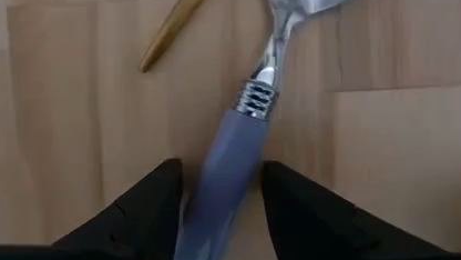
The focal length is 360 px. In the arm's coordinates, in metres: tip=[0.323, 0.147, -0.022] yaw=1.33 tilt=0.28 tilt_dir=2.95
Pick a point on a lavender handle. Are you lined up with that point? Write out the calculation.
Lavender handle: at (235, 152)
Spot straight below the gripper: (228, 180)
Gap right in the image: about 0.001 m
Gap up in the image: about 0.011 m
Image right, in the arm's axes = (cos(yaw), sin(yaw)) = (cos(1.33), sin(1.33)) = (0.238, 0.971)
Image up, in the arm's axes = (-sin(yaw), cos(yaw)) = (-0.971, 0.238)
Move = gap right * image right + gap up * image up = 0.001 * (0.238, 0.971) + 0.011 * (-0.971, 0.238) = (-0.010, 0.004) m
Goal = tip + move = (0.323, 0.147) + (-0.010, 0.004) = (0.313, 0.151) m
Length of the move = sqrt((-0.010)^2 + 0.004^2) = 0.011 m
Lined up (within 0.02 m)? 0.011 < 0.02, so yes
